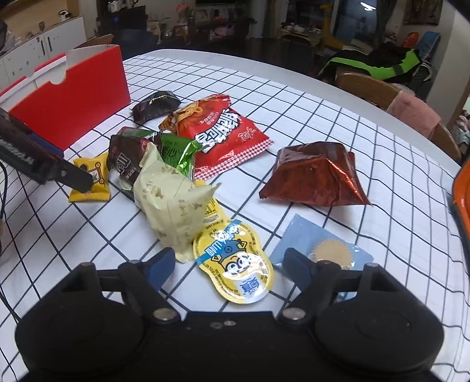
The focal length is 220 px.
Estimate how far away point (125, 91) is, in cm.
29.4
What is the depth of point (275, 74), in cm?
41.5
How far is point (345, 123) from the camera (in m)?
0.312
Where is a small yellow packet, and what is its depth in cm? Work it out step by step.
Position in the image: (229, 252)
Opposite edges: (205, 272), (256, 233)
Apparent size = √((256 − 205)² + (272 − 233)²) = 64 px
Real size ≈ 5.1 cm
Distance = focal length × real size / apparent size = 220 × 5.1 / 64 = 17.5 cm
